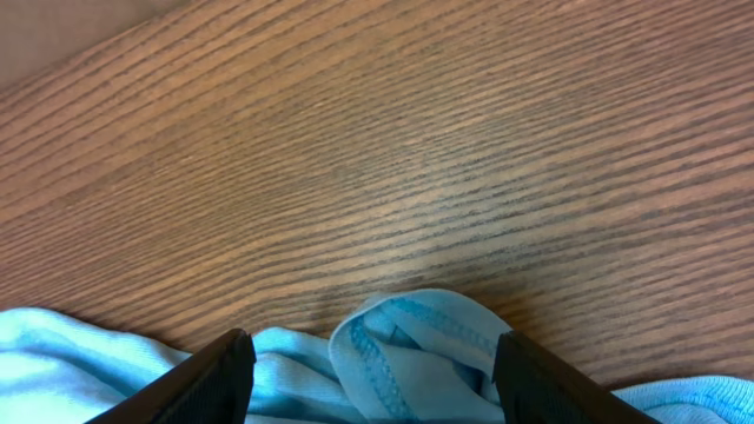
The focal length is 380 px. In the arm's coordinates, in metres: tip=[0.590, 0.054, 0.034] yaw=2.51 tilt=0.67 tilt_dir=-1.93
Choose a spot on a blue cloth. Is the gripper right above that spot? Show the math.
Blue cloth: at (398, 370)
Going straight down, the gripper lands at: (394, 336)
Gap right in the image: about 0.002 m
Gap up in the image: about -0.011 m
Image right, in the arm's axes = (cos(yaw), sin(yaw)) = (cos(2.51), sin(2.51)) = (-0.807, 0.590)
Image up, in the arm's axes = (-sin(yaw), cos(yaw)) = (-0.590, -0.807)
Move = gap right * image right + gap up * image up = 0.002 * (-0.807, 0.590) + (-0.011) * (-0.590, -0.807) = (0.005, 0.010) m
New position = tip + move = (0.590, 0.054) + (0.005, 0.010) = (0.595, 0.064) m
Distance to move = sqrt(0.005^2 + 0.010^2) = 0.011 m
Lined up (within 0.02 m)? 0.011 < 0.02, so yes
